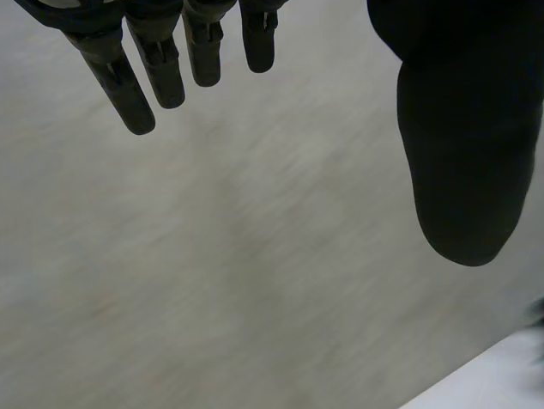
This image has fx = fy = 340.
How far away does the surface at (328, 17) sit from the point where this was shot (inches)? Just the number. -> 35.1
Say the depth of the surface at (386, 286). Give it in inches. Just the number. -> 30.3
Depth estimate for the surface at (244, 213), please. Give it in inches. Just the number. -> 27.3
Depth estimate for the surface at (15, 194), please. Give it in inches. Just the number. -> 22.0
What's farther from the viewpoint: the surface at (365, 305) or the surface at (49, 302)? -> surface at (365, 305)
